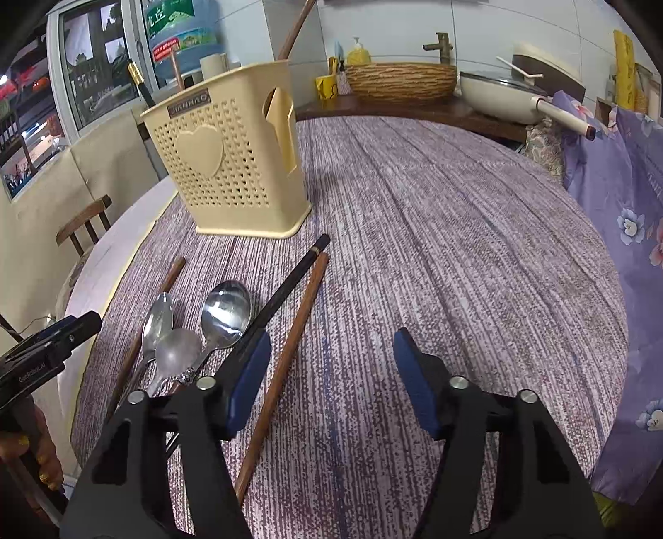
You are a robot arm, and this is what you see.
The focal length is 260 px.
If I'm looking through this camera, how far away is the spot at (180, 128)? Give it in inches. -> 6.6
Would the spot at (245, 170) be more than 10 in from the camera in this shot? True or false? -> false
What's the camera depth reading for the spot at (402, 310)? Give it in inches. -> 6.5
More than 6.8 in between the camera and the spot at (349, 418)? True or false? -> false
